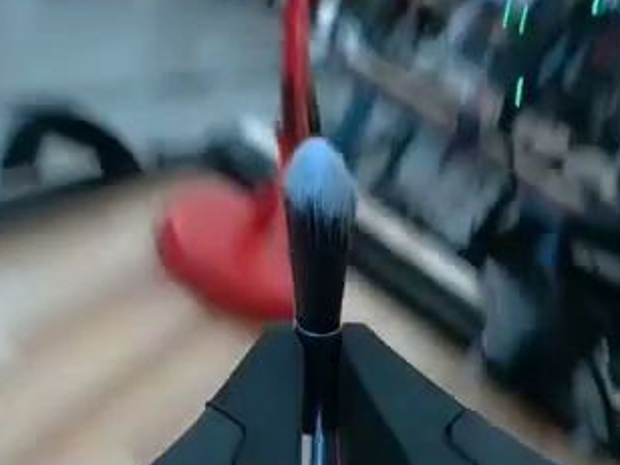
From where the picture was taken, the surface at (600, 405) is about 578 mm away.
Along the camera's viewing axis, the makeup brush seen at (317, 262) is 95 mm out.
Given the surface at (21, 71) and the surface at (453, 87), the farther one from the lens is the surface at (21, 71).
The range from the camera to the surface at (162, 363) is 384 mm.
